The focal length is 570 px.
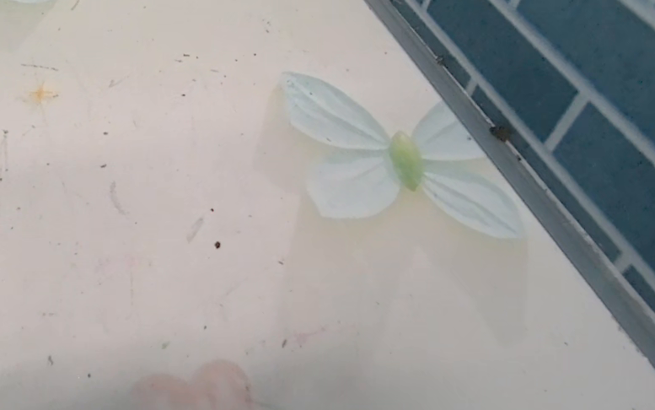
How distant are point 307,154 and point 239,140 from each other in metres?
0.029

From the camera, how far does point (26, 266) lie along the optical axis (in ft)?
0.586

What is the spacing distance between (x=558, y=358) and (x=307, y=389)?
0.290 feet

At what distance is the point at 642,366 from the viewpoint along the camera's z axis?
0.749ft

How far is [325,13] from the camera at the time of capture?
31.7 centimetres

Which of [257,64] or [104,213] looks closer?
[104,213]

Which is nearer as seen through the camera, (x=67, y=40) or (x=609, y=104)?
(x=67, y=40)

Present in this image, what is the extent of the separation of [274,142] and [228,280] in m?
0.070

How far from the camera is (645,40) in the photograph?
0.284 m

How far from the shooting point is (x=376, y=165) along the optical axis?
10.05 inches

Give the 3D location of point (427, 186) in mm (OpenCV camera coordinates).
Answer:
(37, -7, 255)

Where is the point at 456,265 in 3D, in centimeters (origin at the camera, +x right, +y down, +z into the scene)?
(4.4, 2.1, 23.4)

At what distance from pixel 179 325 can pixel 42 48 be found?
15.1 cm

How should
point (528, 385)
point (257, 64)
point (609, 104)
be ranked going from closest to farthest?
point (528, 385) < point (257, 64) < point (609, 104)

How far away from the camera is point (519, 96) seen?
353 mm

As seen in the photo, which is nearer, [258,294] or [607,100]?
[258,294]

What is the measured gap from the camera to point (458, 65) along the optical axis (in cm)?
39.3

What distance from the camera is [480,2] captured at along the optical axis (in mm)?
364

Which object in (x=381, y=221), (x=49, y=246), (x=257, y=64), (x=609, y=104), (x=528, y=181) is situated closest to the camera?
(x=49, y=246)

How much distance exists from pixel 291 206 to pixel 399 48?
0.404 feet

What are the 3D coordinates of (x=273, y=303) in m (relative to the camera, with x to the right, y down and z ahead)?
(-0.020, 0.032, 0.200)

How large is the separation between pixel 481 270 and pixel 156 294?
4.76 inches

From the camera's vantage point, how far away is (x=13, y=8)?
0.850 ft
